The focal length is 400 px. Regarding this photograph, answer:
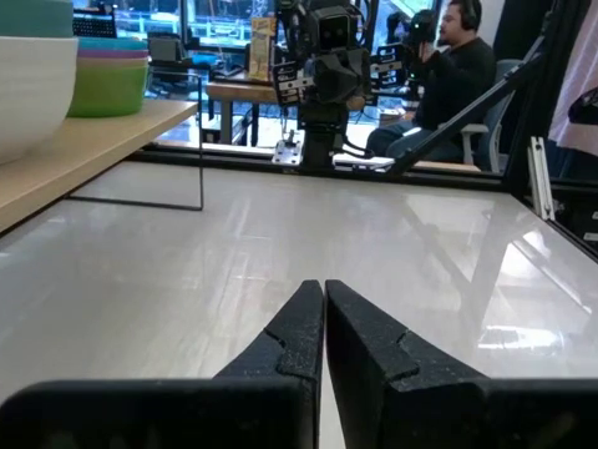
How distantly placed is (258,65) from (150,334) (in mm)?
2253

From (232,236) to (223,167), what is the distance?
0.935 ft

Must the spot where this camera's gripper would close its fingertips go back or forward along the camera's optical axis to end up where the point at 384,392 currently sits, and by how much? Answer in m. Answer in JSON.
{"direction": "back", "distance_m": 0.049}

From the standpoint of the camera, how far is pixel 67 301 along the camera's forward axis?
37.4 cm

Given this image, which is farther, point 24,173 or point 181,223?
point 181,223

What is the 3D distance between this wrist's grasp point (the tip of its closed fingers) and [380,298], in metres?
0.328

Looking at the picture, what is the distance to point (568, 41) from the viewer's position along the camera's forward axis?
0.661m

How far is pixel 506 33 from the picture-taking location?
2.799m

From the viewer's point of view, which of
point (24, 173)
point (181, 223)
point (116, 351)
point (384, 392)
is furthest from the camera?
point (181, 223)

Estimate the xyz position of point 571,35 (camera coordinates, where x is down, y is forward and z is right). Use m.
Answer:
(-0.302, 0.658, 0.436)

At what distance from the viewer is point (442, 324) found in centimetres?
39.3

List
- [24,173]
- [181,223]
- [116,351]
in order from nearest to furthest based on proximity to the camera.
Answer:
[24,173] < [116,351] < [181,223]

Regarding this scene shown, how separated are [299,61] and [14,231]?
43.0cm

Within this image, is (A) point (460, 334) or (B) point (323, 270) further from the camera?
(B) point (323, 270)

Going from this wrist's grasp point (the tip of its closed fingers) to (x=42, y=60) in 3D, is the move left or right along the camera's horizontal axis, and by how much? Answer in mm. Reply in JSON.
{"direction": "left", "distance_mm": 152}

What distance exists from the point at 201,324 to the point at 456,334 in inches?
9.37

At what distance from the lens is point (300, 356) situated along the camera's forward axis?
0.213ft

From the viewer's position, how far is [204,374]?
0.311m

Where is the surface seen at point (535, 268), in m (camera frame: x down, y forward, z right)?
(0.055, 0.508, 0.293)

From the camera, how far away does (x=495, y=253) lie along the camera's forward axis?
0.539m

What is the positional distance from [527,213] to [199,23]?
374.4 centimetres

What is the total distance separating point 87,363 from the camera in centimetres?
31.3

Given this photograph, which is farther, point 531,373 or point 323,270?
point 323,270

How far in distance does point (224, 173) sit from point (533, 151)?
1.775ft

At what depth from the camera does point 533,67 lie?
2.220ft

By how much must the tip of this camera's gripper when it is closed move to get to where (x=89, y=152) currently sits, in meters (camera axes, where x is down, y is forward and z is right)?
(-0.071, 0.171, -0.156)

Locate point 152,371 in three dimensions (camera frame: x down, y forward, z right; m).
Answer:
(0.117, 0.315, -0.117)
